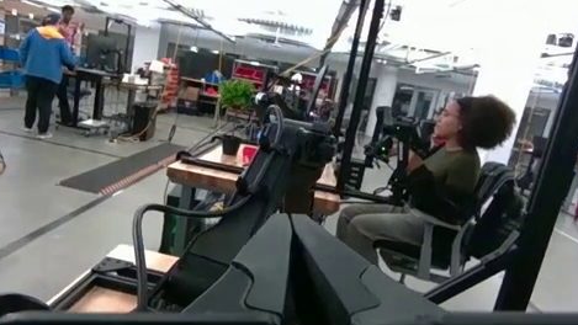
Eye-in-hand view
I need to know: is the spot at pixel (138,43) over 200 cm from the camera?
yes
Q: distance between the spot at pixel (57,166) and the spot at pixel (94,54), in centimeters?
191.2 cm
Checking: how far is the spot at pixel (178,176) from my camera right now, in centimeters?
176.5 cm
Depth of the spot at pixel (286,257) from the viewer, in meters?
0.078 m
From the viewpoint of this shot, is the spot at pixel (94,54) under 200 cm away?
no
